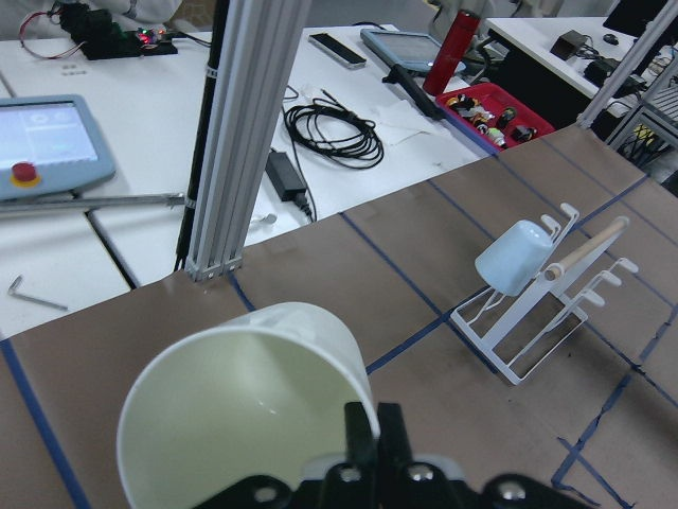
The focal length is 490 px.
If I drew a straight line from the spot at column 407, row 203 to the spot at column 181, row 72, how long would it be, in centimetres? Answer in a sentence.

A string stretched from the spot at column 407, row 203 to the spot at column 181, row 72 would measure 58.0 centimeters.

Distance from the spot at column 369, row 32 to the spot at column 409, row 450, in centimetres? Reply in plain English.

Straight-line distance, the spot at column 409, row 450 to the spot at column 369, row 32: 150.3 centimeters.

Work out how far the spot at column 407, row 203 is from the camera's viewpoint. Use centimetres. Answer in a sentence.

From the viewpoint of this photo, the spot at column 407, row 203 is 87.8 centimeters away.

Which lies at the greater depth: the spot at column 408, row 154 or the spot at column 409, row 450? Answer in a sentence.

Of the pair the spot at column 408, row 154 and the spot at column 409, row 450, the one farther out is the spot at column 408, row 154.

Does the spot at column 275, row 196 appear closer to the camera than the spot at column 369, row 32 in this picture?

Yes.

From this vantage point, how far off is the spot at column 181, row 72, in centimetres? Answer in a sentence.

Relative to the camera, the spot at column 181, row 72 sits at a depth of 105.9 centimeters.

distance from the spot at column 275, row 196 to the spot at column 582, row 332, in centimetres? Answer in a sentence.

In the real scene, the spot at column 275, row 196 and the spot at column 582, row 332 are separated by 56.7 centimeters, point to point.

